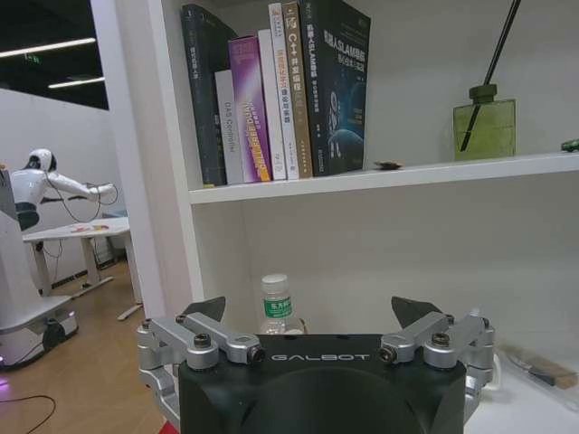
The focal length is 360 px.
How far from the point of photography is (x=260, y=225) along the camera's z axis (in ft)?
2.35

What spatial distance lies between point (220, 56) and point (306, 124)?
180 mm

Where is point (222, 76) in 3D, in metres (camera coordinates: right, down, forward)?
(-0.098, -0.208, 0.513)

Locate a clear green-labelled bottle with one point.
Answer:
(276, 306)

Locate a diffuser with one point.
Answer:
(484,127)

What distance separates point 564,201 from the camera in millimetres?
619

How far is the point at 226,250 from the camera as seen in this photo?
1.966 feet

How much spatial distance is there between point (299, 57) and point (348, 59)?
0.400 ft

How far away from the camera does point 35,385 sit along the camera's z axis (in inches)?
79.30

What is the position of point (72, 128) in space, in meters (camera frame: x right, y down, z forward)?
(-2.611, -1.103, 4.244)

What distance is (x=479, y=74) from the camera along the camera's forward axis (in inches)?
23.73

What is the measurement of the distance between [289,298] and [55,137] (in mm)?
4500

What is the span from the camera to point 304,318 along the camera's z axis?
28.59 inches

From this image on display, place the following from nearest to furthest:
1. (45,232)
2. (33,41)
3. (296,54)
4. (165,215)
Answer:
(296,54) < (165,215) < (45,232) < (33,41)

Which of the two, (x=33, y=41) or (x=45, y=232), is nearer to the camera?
(x=45, y=232)

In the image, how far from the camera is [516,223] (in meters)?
0.64

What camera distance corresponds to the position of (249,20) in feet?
2.10

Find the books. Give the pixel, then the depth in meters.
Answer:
(281, 90), 0.484 meters

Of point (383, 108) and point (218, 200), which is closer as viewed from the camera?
point (218, 200)

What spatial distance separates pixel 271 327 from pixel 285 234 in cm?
24.1
